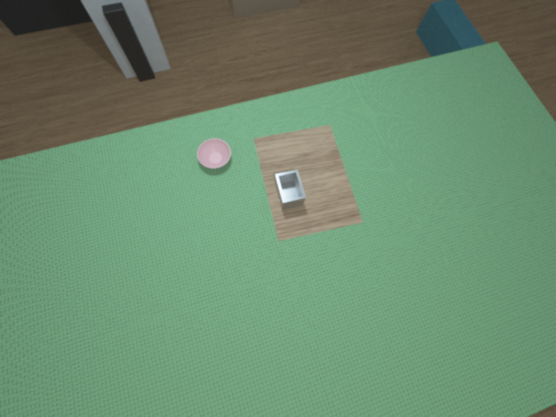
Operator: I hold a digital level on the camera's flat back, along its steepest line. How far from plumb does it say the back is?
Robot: about 71°
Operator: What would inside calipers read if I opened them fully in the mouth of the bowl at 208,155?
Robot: about 4 inches
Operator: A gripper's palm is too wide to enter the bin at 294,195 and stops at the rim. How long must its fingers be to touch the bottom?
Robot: about 2 inches
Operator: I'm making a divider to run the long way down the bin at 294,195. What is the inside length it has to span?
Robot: about 3 inches
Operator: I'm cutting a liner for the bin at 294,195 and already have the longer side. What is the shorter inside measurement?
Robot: about 2 inches
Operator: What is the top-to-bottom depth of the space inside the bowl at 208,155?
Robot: about 1 inch
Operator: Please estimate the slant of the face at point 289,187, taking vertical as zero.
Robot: about 89°
